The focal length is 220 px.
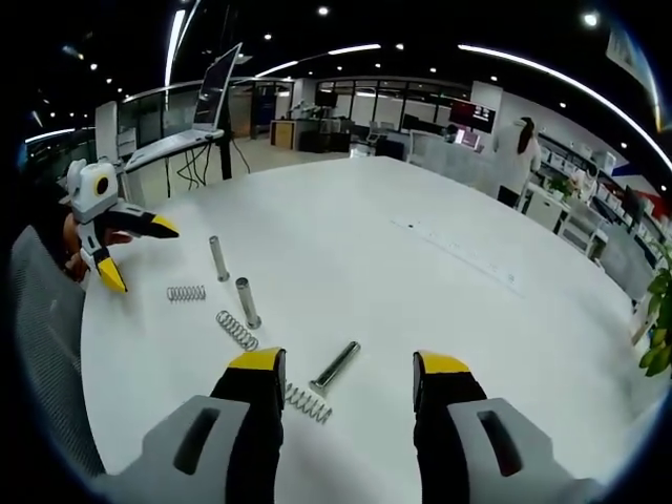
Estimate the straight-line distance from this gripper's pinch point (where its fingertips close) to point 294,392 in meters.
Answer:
0.074

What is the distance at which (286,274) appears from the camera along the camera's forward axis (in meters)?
0.271

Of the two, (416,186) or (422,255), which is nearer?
(422,255)

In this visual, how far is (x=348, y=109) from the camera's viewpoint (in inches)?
213.44

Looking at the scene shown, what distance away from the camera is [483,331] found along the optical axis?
8.81 inches

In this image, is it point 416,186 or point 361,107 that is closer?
point 416,186

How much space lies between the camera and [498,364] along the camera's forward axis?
7.23 inches

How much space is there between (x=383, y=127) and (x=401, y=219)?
566.9cm

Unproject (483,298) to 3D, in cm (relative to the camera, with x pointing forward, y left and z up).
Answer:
(27.0, -19.8, -6.0)

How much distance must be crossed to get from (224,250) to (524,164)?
7.888 feet

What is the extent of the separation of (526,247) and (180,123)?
20.497 feet

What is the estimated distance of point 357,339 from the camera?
20.7cm

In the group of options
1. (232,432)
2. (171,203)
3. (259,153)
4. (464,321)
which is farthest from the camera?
(259,153)

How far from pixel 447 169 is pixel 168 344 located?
1.258 meters

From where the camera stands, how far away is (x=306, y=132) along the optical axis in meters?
4.285

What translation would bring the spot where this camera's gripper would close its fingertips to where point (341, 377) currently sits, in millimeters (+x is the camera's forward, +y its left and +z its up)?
(48, 7, -43)

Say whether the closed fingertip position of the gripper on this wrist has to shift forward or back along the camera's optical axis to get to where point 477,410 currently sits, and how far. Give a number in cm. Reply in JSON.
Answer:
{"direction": "back", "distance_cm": 7.4}

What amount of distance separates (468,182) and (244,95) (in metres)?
6.267

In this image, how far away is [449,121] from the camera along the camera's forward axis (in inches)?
98.98

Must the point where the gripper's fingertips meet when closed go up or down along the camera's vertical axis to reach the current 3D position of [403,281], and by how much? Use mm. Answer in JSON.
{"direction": "up", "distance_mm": 29}

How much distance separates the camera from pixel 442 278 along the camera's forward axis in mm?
299

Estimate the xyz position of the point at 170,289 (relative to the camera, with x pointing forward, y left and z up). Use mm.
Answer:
(212, 216, -40)

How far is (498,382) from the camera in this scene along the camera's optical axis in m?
0.165

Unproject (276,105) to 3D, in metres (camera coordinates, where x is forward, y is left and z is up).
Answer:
(5.036, 1.933, 4.289)

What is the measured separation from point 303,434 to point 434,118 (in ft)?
19.841

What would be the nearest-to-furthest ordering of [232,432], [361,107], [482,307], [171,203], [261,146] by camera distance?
[232,432] < [482,307] < [171,203] < [261,146] < [361,107]

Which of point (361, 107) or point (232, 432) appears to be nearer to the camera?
point (232, 432)
